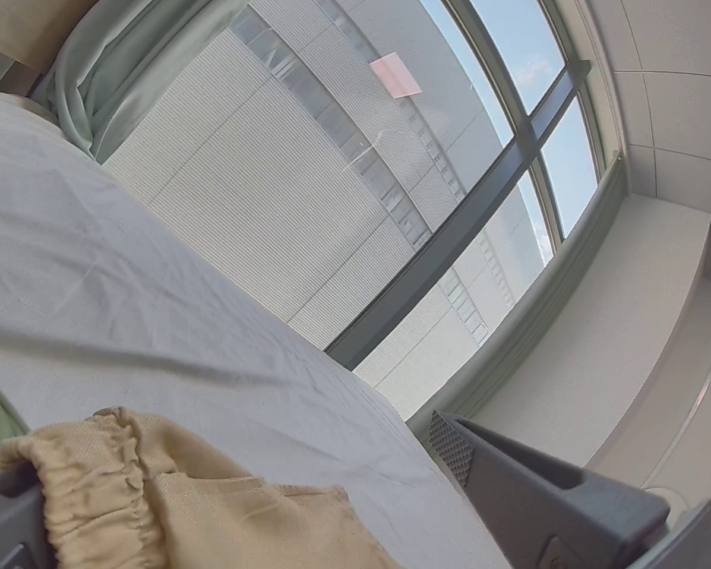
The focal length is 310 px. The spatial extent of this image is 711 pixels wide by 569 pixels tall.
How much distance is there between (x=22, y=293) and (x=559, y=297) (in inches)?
100.32

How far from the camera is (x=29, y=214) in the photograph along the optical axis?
0.248 metres

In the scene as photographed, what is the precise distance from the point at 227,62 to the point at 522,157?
1550mm

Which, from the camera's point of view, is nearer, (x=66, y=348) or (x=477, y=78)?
(x=66, y=348)

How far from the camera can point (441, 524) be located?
2.168 ft

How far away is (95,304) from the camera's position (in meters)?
0.273

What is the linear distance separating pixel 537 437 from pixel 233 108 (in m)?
2.373

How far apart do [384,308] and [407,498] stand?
37.38 inches

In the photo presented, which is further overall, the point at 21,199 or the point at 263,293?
the point at 263,293

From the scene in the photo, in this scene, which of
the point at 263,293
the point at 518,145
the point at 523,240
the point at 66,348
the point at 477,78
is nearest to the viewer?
the point at 66,348

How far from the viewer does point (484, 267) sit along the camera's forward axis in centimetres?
175.2

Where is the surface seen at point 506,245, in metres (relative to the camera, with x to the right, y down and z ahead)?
(0.909, -0.220, 1.808)

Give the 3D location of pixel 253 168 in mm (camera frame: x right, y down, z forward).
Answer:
(-358, -424, 1031)

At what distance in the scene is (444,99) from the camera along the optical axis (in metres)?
1.358

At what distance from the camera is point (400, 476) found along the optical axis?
2.421 feet

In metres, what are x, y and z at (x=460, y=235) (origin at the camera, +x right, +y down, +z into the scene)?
(0.522, -0.235, 1.525)

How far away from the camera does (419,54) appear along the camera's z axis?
1.208 metres

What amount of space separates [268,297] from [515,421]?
1769 millimetres

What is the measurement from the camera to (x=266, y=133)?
3.307 ft

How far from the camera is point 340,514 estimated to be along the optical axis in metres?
0.368

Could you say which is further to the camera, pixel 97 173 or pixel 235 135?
pixel 235 135

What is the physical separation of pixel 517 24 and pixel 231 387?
2.295 m

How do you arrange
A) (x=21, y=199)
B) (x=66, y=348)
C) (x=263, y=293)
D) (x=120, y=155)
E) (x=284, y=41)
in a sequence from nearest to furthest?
1. (x=66, y=348)
2. (x=21, y=199)
3. (x=120, y=155)
4. (x=284, y=41)
5. (x=263, y=293)
